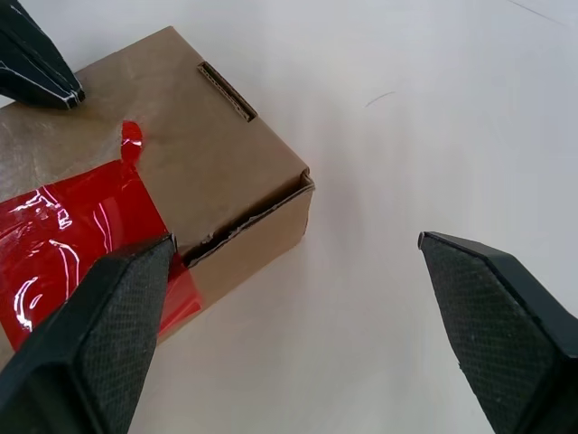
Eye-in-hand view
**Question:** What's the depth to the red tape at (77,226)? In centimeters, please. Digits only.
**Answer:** 11.0

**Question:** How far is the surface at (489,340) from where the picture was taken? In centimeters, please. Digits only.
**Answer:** 7.0

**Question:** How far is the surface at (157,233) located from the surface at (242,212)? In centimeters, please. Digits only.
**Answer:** 2.6

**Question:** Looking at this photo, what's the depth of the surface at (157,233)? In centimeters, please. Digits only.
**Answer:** 10.8

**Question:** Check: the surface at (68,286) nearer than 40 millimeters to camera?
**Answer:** No.

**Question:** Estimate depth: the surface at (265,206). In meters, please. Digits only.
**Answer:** 0.116

